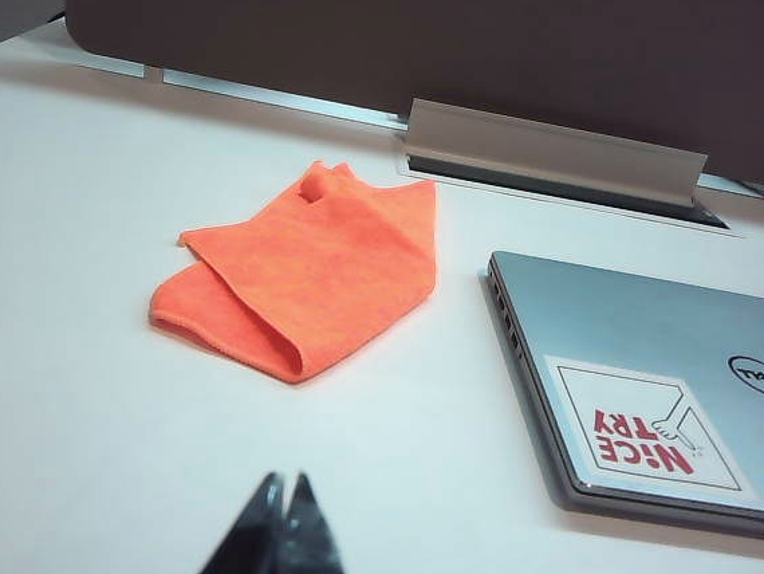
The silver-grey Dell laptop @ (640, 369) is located 341mm from the end effector's fingertips.
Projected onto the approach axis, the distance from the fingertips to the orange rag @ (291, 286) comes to 281mm.
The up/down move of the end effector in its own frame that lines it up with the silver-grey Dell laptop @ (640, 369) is 166mm down.
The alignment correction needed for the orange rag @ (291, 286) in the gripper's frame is 30mm left and 137mm down.
